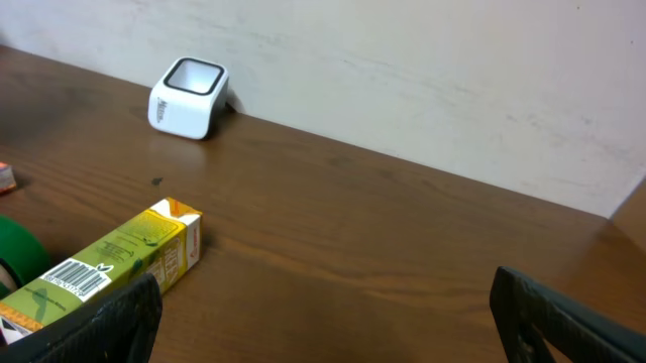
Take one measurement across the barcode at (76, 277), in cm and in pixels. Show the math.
Real span: about 1.8 cm
Edge pixels: (69, 290), (84, 264)
Span in pixels = sqrt((84 - 69)^2 + (290 - 264)^2) = 30 px
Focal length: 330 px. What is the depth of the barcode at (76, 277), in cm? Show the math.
Depth = focal length * real span / span in pixels = 330 * 1.8 / 30 = 19.8 cm
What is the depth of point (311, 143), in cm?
58.1
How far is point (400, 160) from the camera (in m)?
0.617
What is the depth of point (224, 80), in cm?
50.3
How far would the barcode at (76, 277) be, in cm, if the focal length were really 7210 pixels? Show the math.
Depth = focal length * real span / span in pixels = 7210 * 1.8 / 30 = 432.6 cm
